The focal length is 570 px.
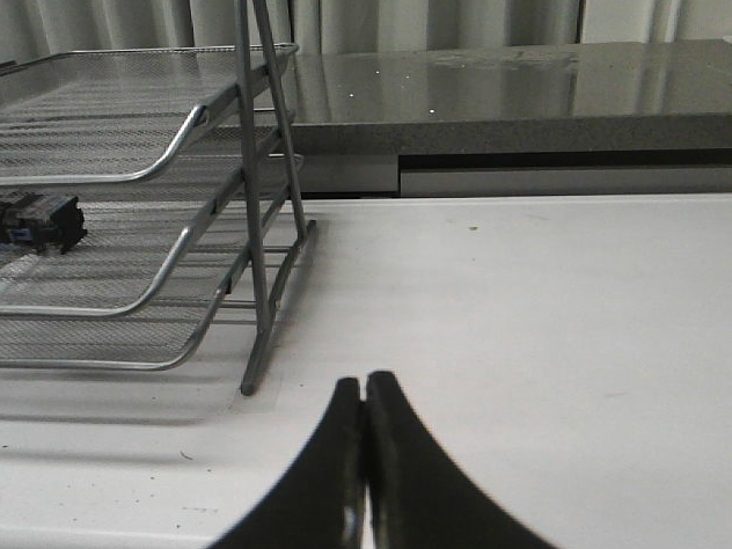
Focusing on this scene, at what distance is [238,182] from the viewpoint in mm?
391

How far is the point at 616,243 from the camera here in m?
0.562

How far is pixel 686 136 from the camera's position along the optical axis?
0.615 meters

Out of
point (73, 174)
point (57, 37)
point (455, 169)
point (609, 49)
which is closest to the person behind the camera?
point (73, 174)

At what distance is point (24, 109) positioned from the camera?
1.660 ft

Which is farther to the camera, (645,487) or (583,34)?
(583,34)

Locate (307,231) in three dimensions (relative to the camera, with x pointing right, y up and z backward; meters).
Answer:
(-0.062, 0.046, -0.601)

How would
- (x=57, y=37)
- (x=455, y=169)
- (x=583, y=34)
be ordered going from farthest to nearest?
(x=57, y=37)
(x=583, y=34)
(x=455, y=169)

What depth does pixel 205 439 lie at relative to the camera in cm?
35.6

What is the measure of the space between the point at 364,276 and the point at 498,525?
466mm

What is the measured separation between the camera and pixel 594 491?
0.312 m

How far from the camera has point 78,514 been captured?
31.2 centimetres

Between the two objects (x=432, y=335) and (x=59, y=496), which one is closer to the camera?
(x=59, y=496)

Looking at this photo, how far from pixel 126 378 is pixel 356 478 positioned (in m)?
0.377

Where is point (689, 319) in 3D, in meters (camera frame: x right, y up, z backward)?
(0.250, -0.034, -0.448)

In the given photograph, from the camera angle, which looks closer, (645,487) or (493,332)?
(645,487)

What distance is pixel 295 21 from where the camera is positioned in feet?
4.061

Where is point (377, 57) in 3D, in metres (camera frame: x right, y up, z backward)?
(0.021, 0.420, -1.099)

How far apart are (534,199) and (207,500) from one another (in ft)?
1.632

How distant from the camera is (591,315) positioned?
1.500 ft

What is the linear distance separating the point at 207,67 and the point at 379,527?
0.599m

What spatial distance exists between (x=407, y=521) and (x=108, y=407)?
0.370 metres

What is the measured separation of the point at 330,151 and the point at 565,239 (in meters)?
0.279
